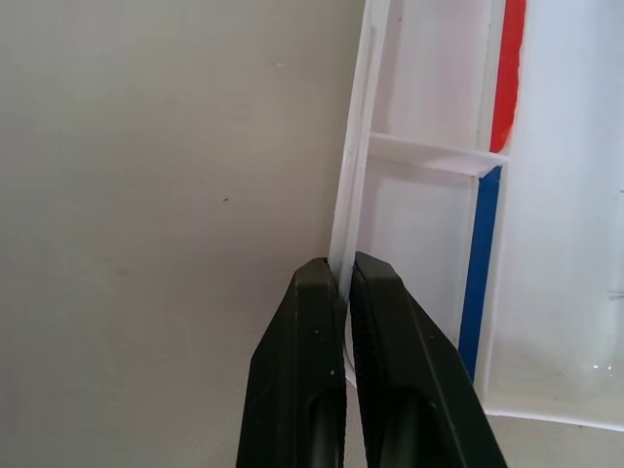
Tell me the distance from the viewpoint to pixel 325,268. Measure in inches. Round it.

3 inches.

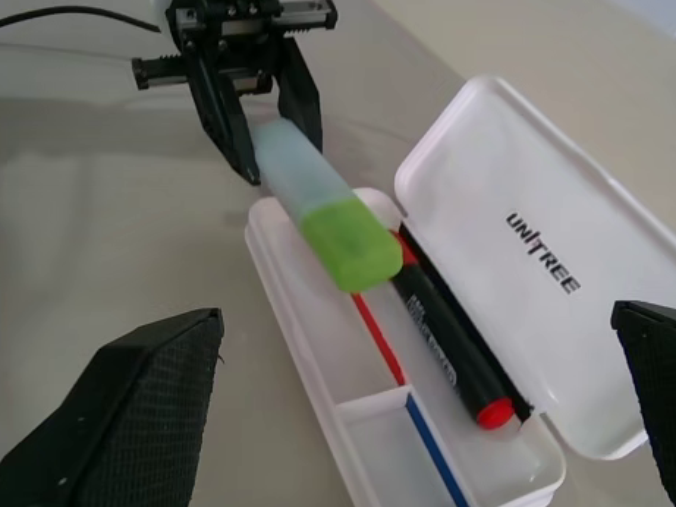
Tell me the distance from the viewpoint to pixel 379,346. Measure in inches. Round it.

11 inches.

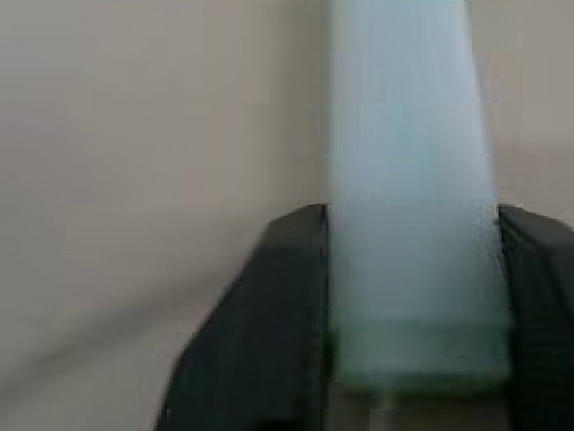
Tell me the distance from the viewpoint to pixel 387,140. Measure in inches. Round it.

4 inches.

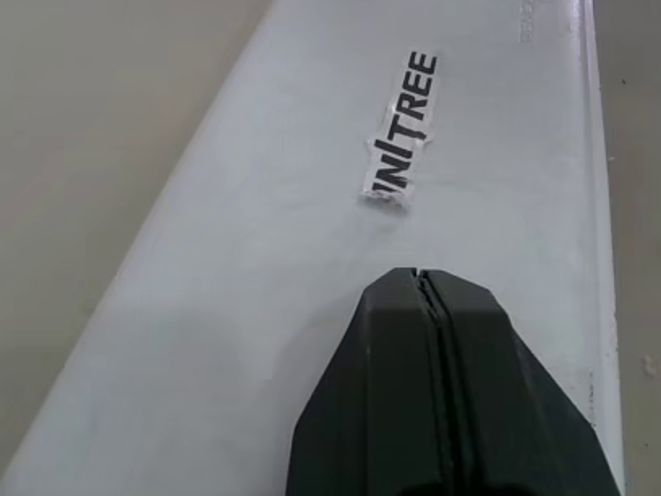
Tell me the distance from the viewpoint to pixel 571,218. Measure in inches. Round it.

4 inches.

